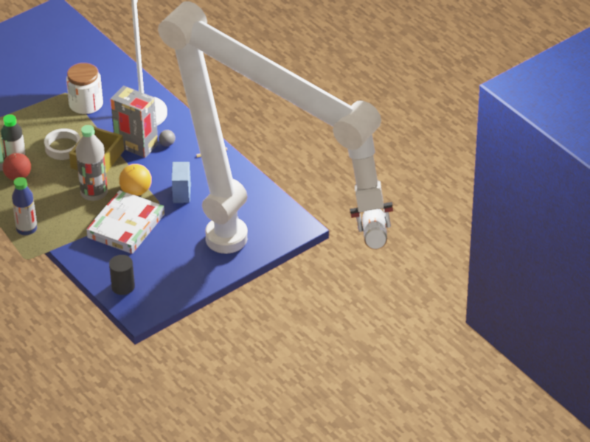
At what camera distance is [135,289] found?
5.111 meters

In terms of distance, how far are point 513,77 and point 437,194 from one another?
105.4 cm

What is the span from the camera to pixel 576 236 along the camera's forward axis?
551.8cm

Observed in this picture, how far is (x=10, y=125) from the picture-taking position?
536.4 centimetres

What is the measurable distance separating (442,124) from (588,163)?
60.02 inches

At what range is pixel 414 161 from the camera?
670.7 centimetres

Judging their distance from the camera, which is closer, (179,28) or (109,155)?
(179,28)

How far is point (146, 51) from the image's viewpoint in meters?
7.122

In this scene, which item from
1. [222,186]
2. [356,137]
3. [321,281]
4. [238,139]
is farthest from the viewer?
[238,139]

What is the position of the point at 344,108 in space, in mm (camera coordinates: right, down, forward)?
(110, -252, 4783)

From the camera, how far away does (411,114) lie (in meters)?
6.871

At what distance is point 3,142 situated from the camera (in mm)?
5399

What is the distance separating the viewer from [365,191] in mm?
4833

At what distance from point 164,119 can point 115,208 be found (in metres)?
0.382

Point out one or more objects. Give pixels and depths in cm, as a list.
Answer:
- bottle (91, 166): 526.0 cm

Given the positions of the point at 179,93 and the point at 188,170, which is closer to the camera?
the point at 188,170

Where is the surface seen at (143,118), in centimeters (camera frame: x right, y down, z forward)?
(-38.1, -25.8, 536.9)

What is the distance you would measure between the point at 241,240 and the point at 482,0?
2.388m
